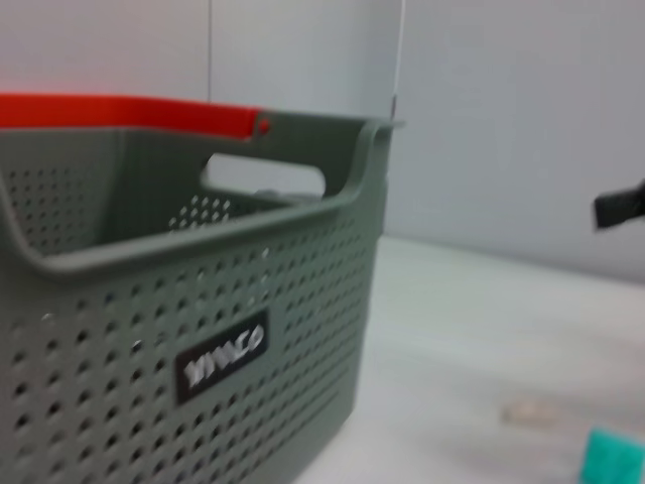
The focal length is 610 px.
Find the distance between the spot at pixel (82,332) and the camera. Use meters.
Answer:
0.194 meters.
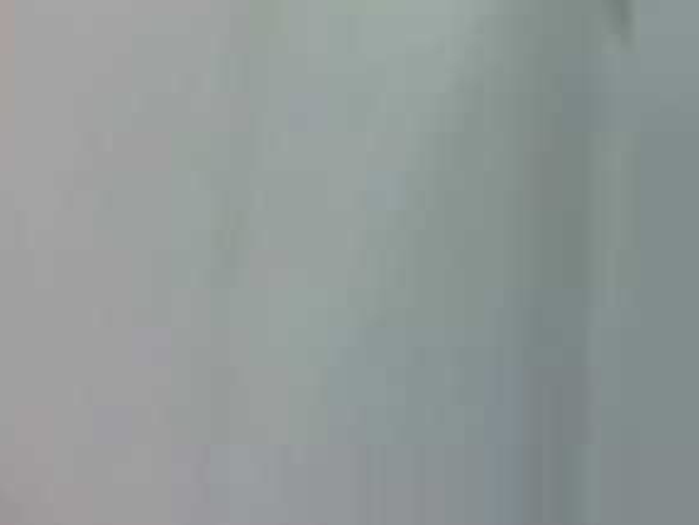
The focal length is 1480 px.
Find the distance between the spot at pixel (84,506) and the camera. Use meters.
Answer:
0.539 meters.
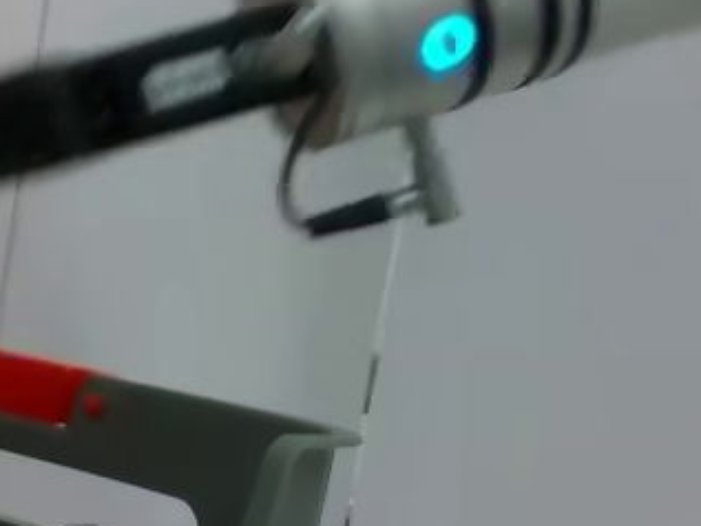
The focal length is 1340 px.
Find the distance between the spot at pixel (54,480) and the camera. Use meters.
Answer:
0.722 meters.
